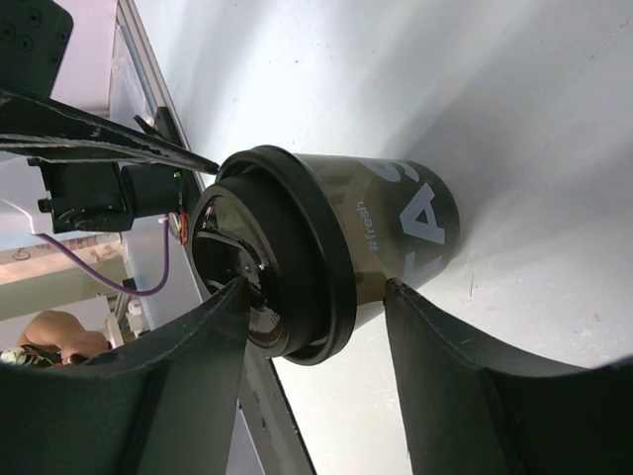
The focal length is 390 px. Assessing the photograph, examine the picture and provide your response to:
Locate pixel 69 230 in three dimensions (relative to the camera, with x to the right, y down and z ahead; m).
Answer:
(-0.257, -0.010, 0.391)

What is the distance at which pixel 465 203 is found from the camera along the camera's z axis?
19.1 cm

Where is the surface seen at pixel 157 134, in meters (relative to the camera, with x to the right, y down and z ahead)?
(-0.192, -0.124, 0.453)

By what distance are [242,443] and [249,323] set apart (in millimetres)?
433

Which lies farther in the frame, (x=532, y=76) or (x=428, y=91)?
(x=428, y=91)

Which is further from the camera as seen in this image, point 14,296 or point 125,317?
point 14,296

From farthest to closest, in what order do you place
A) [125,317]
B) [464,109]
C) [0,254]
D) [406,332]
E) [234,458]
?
1. [125,317]
2. [0,254]
3. [234,458]
4. [464,109]
5. [406,332]

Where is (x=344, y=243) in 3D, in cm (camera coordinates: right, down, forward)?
(0.8, 0.1, 12.9)

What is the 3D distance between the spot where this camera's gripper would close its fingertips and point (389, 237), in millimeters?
33

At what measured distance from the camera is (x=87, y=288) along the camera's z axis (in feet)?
7.73

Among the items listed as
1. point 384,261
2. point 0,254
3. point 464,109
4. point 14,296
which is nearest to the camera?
point 384,261

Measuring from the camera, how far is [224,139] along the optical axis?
1.240ft

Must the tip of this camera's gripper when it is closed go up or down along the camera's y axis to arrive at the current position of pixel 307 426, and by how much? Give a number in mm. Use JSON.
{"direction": "down", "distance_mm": 159}

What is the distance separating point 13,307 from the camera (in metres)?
2.15

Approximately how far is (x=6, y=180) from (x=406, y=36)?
0.37m

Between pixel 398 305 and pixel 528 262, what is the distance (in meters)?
0.08

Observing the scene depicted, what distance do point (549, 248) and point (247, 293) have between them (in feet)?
0.42

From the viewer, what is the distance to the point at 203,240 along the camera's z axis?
0.17m

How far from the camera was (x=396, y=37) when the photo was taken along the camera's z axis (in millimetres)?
203

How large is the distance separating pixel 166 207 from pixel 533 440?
1.514 feet

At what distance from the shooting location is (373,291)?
14.4 cm

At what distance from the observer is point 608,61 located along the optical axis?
13.7 centimetres

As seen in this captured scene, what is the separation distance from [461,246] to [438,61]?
0.09 m

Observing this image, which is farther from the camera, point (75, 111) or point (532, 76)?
point (532, 76)

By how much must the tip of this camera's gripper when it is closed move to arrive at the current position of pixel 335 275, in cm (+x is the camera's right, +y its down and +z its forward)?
(0.6, -0.5, -2.3)

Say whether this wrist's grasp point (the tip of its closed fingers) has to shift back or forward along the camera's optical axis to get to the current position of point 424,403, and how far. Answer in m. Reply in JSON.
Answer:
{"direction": "back", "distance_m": 0.055}

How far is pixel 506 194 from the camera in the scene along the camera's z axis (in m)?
0.17
